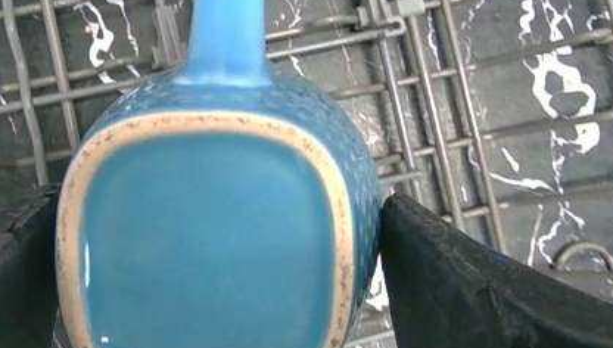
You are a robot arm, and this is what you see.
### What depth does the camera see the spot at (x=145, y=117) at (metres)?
0.102 m.

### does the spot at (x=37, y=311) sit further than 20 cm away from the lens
no

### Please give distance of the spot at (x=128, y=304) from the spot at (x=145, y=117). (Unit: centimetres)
approx 3.1 cm

